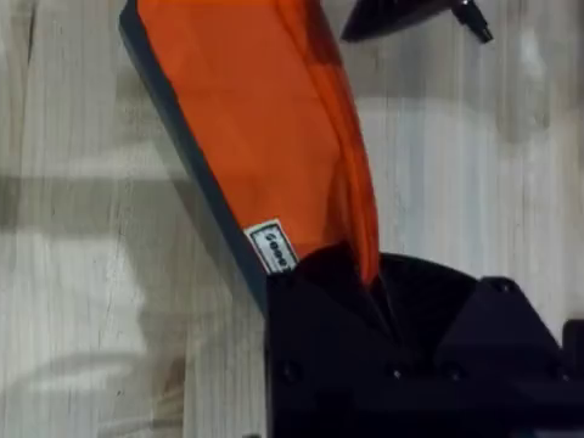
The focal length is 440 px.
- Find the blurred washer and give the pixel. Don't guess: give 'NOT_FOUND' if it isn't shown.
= NOT_FOUND
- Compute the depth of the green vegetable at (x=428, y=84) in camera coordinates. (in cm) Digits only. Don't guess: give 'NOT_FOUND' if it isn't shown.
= NOT_FOUND
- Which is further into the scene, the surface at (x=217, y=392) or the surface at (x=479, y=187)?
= surface at (x=479, y=187)
